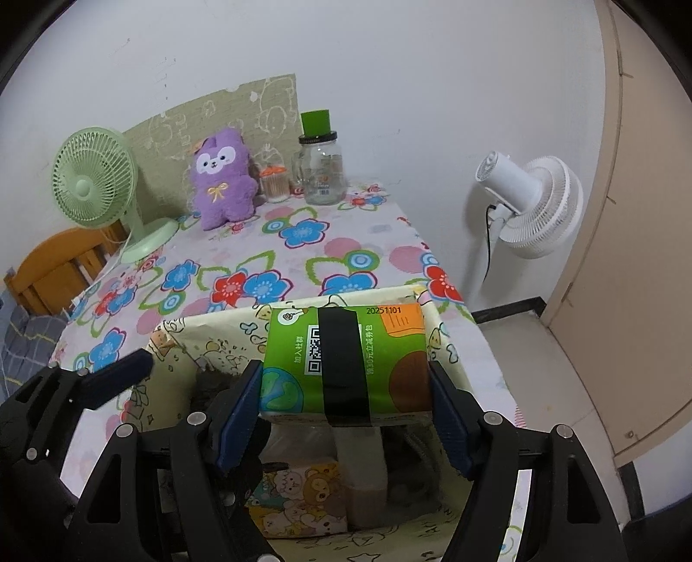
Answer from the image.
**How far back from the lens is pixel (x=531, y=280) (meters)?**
0.983 meters

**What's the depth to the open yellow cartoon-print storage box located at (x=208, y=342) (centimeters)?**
17.4 centimeters

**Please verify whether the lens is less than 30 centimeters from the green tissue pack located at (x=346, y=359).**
yes

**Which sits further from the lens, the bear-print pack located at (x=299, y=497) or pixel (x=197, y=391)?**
pixel (x=197, y=391)

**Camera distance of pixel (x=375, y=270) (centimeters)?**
34.0 centimeters

